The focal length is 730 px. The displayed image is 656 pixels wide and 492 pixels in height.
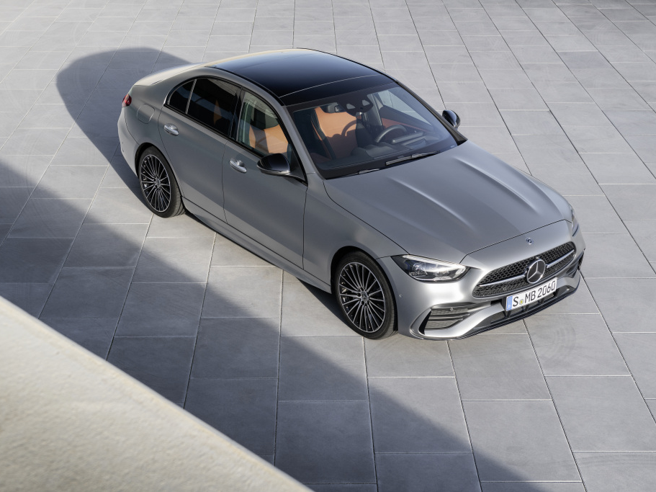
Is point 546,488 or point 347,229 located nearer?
point 546,488

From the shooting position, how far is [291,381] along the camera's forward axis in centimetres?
517

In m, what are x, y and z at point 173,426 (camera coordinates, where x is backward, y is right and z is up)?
(-2.74, -0.58, -0.68)

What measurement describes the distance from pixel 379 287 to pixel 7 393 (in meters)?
3.04

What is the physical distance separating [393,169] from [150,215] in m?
2.82

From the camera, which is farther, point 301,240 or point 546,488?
point 301,240

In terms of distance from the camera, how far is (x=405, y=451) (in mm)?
4566

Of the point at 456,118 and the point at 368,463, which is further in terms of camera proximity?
the point at 456,118

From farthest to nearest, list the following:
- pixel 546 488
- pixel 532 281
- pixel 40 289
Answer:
pixel 40 289
pixel 532 281
pixel 546 488

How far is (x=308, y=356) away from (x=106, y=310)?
174 centimetres

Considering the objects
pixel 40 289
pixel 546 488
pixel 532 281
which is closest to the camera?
pixel 546 488

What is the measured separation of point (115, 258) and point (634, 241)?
482cm

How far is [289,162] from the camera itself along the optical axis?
18.7 ft

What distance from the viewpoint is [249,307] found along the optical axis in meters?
5.98

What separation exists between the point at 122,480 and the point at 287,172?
341 cm

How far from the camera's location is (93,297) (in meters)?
6.05

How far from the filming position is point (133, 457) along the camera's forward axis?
8.42 ft

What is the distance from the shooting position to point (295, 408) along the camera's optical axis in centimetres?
492

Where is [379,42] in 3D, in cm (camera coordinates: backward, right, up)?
(-1215, 86, 337)

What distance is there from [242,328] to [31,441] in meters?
3.22

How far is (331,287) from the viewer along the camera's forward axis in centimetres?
568

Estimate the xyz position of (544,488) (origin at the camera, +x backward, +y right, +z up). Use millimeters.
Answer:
(-4309, 1270, -1427)

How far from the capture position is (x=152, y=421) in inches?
108
